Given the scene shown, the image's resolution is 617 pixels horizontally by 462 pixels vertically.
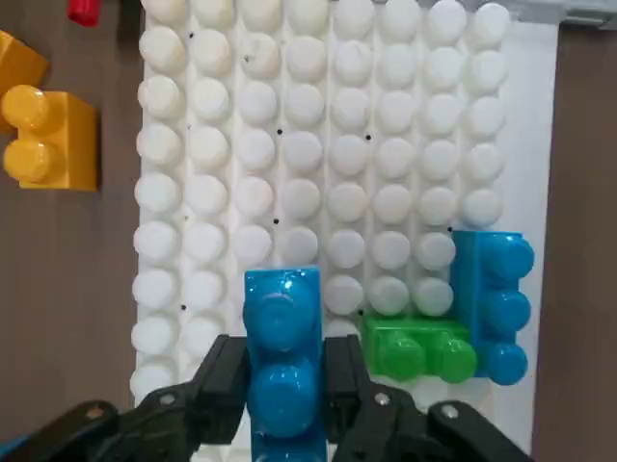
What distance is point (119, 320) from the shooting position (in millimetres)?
280

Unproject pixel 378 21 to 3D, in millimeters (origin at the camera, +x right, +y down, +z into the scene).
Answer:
(45, -145, 251)

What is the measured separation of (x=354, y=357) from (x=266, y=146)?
160 mm

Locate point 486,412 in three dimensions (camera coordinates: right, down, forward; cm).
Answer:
(12.8, 13.0, 27.1)

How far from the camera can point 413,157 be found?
25.3cm

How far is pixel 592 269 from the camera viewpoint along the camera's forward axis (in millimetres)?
298

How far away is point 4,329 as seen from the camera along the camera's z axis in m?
0.28

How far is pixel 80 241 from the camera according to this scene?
0.907 ft

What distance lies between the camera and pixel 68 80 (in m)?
0.27

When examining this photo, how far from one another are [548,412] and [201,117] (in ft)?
1.15

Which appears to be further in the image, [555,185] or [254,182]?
[555,185]

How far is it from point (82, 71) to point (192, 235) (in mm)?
154

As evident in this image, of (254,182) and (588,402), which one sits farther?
(588,402)

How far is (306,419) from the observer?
0.12 m

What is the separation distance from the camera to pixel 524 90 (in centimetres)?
27.6

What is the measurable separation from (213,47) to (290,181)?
0.10 m

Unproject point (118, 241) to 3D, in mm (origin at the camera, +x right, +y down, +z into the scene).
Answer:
(-145, 5, 278)

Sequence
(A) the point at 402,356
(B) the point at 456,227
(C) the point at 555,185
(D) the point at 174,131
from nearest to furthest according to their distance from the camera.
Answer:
(A) the point at 402,356, (D) the point at 174,131, (B) the point at 456,227, (C) the point at 555,185

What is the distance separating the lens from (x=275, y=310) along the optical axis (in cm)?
12.0

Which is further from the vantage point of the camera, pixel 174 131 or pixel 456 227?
pixel 456 227

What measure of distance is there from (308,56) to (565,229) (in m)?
0.24

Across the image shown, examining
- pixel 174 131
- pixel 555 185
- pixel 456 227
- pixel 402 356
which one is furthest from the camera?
pixel 555 185

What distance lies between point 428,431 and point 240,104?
21.7 centimetres
